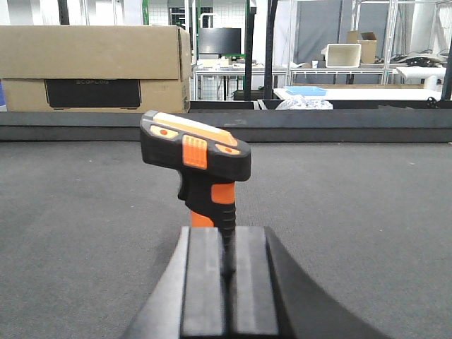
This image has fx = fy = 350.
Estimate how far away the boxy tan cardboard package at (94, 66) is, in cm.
88.5
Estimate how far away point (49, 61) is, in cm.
89.7
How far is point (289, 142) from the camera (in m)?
0.93
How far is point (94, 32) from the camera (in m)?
0.88
